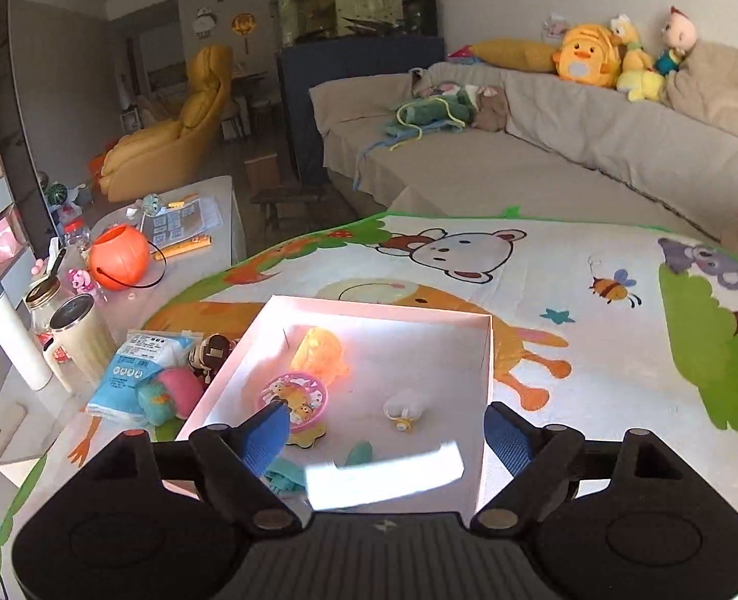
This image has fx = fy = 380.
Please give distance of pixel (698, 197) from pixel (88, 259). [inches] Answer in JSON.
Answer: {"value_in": 58.5}
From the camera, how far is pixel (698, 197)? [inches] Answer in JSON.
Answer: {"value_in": 26.7}
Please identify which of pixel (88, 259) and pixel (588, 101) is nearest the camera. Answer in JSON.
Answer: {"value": "pixel (88, 259)"}
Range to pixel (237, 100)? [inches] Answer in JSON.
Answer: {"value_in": 137.7}
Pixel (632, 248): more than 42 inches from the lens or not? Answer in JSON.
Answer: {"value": false}
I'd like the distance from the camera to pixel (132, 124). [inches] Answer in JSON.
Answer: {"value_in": 163.3}
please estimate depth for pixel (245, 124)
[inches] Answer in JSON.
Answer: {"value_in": 143.2}
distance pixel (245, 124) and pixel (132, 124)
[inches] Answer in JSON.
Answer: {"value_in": 83.1}
